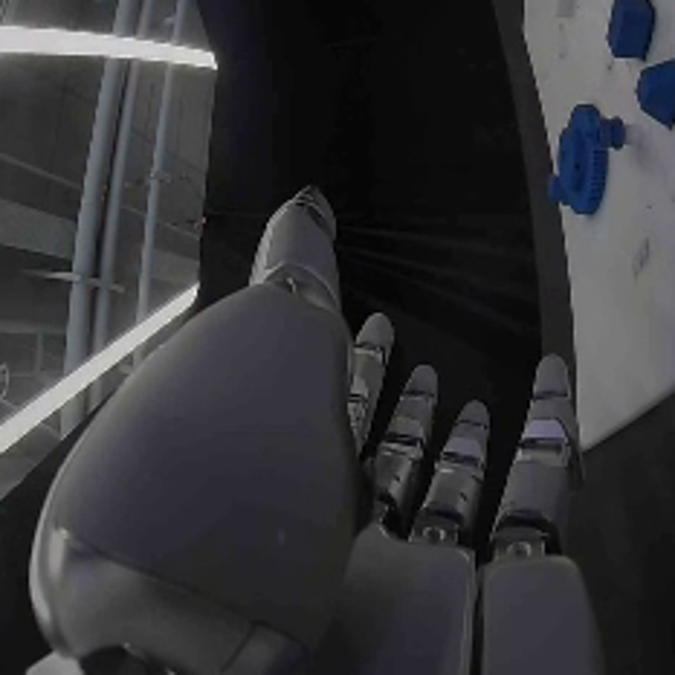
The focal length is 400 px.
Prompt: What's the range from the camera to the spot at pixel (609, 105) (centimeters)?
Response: Estimated at 18.1 cm.

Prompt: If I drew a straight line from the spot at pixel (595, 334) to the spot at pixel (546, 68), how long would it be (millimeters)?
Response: 200 mm

